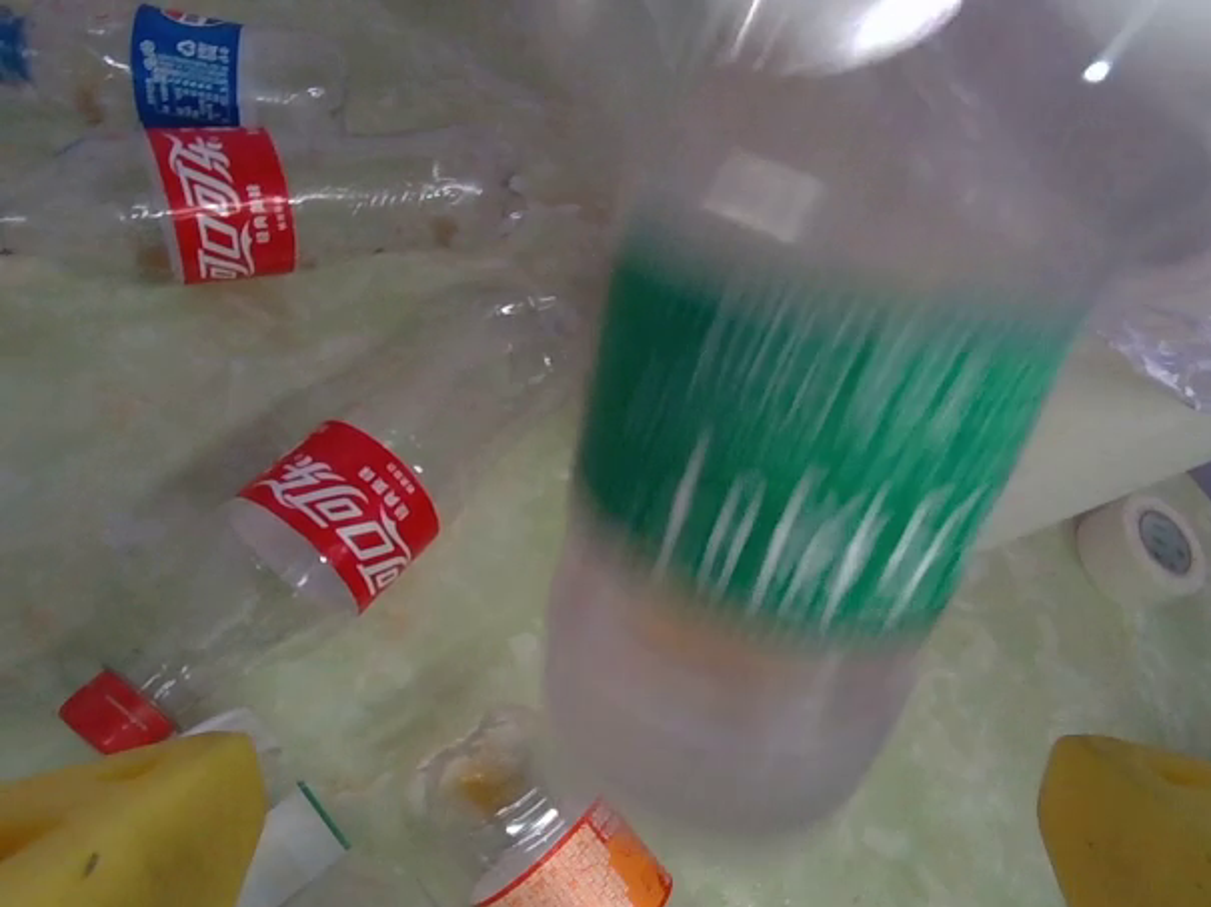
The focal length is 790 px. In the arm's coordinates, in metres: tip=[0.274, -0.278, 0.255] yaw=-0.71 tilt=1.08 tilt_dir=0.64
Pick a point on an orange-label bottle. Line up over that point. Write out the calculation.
Orange-label bottle: at (583, 889)
Going straight down, the gripper lands at: (407, 861)
Gap right in the image: about 0.050 m
Gap up in the image: about -0.009 m
Image right, in the arm's axes = (cos(yaw), sin(yaw)) = (cos(-0.71), sin(-0.71)) = (0.758, -0.652)
Image up, in the arm's axes = (-sin(yaw), cos(yaw)) = (0.652, 0.758)
Move = gap right * image right + gap up * image up = 0.050 * (0.758, -0.652) + (-0.009) * (0.652, 0.758) = (0.032, -0.039) m
Goal = tip + move = (0.274, -0.278) + (0.032, -0.039) = (0.306, -0.317) m
Length of the move = sqrt(0.032^2 + (-0.039)^2) = 0.050 m
Lined up before moving (within 0.02 m)? 0.050 >= 0.02, so no
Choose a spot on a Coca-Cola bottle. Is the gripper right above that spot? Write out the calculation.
Coca-Cola bottle: at (343, 511)
Going straight down, the gripper lands at: (407, 861)
Gap right in the image: about -0.047 m
Gap up in the image: about 0.105 m
Image right, in the arm's axes = (cos(yaw), sin(yaw)) = (cos(-0.71), sin(-0.71)) = (0.758, -0.652)
Image up, in the arm's axes = (-sin(yaw), cos(yaw)) = (0.652, 0.758)
Move = gap right * image right + gap up * image up = -0.047 * (0.758, -0.652) + 0.105 * (0.652, 0.758) = (0.033, 0.110) m
Goal = tip + move = (0.274, -0.278) + (0.033, 0.110) = (0.307, -0.168) m
Length of the move = sqrt(0.033^2 + 0.110^2) = 0.115 m
Lined up (within 0.02 m)? 0.115 >= 0.02, so no
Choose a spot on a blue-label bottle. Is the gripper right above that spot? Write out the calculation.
Blue-label bottle: at (191, 67)
Going straight down, the gripper lands at: (407, 861)
Gap right in the image: about -0.151 m
Gap up in the image: about 0.304 m
Image right, in the arm's axes = (cos(yaw), sin(yaw)) = (cos(-0.71), sin(-0.71)) = (0.758, -0.652)
Image up, in the arm's axes = (-sin(yaw), cos(yaw)) = (0.652, 0.758)
Move = gap right * image right + gap up * image up = -0.151 * (0.758, -0.652) + 0.304 * (0.652, 0.758) = (0.084, 0.329) m
Goal = tip + move = (0.274, -0.278) + (0.084, 0.329) = (0.358, 0.051) m
Length of the move = sqrt(0.084^2 + 0.329^2) = 0.340 m
Lined up (within 0.02 m)? 0.340 >= 0.02, so no
